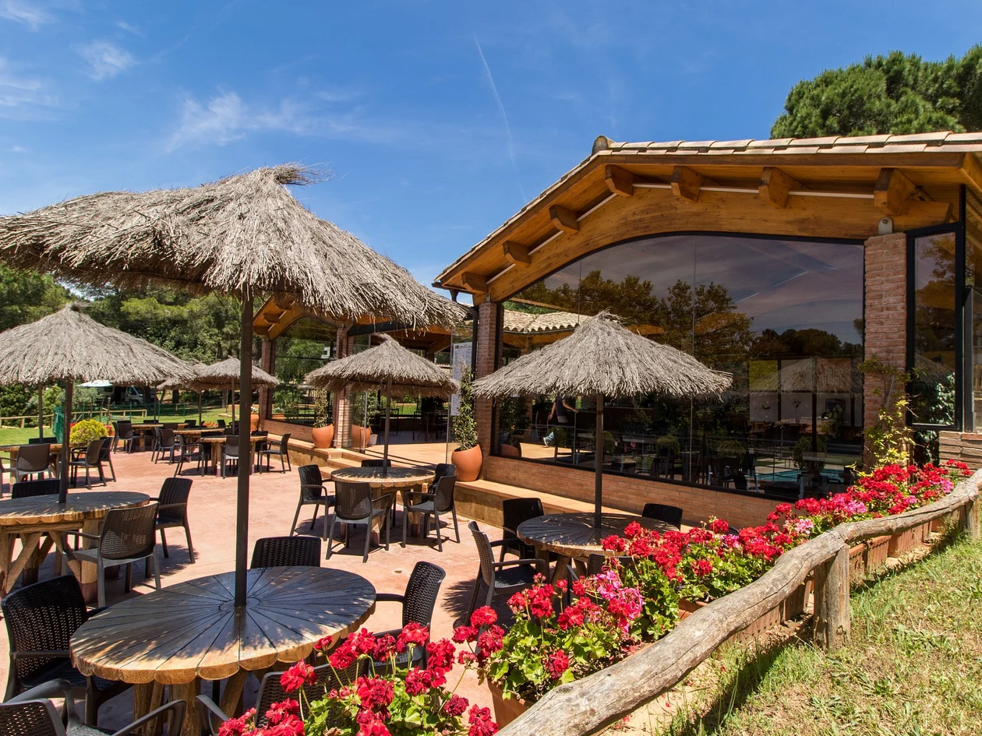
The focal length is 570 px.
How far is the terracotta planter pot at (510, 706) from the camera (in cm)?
271.3
